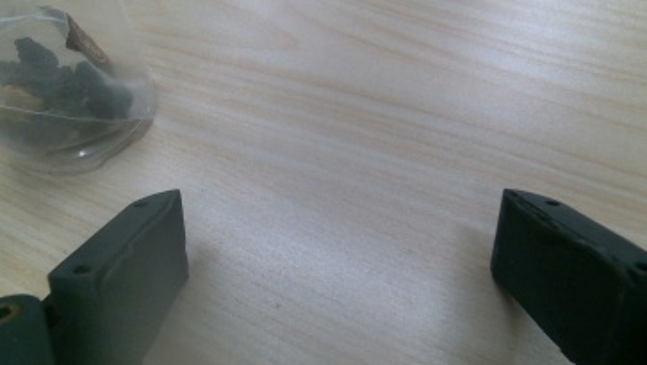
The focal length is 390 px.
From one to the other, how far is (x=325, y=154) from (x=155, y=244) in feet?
0.199

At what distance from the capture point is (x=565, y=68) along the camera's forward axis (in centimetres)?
14.2

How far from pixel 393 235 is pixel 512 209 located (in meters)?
0.033

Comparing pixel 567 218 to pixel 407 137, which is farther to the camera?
pixel 407 137

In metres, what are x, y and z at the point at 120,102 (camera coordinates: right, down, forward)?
(-0.064, -0.025, 0.119)

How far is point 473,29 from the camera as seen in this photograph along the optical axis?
15.0 centimetres

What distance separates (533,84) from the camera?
0.451 ft

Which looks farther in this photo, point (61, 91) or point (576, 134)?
point (576, 134)

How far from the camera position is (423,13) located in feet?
0.505

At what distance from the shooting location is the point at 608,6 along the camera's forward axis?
0.160m

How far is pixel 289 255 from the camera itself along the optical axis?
0.104 metres

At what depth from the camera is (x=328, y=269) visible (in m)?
0.102

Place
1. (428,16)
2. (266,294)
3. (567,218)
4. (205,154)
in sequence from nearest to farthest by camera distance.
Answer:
(567,218), (266,294), (205,154), (428,16)

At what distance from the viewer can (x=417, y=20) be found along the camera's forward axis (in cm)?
15.2

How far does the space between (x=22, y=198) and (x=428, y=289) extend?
0.118 meters

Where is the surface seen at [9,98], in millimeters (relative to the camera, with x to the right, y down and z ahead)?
(-85, -23, 100)

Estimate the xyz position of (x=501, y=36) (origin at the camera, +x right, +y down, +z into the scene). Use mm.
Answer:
(67, -55, 149)

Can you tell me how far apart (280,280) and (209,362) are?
0.026 meters

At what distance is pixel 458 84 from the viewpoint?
0.446 feet

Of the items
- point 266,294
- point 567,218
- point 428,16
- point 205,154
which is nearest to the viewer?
point 567,218

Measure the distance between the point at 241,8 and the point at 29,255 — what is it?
0.372ft

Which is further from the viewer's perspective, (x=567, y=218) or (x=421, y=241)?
(x=421, y=241)
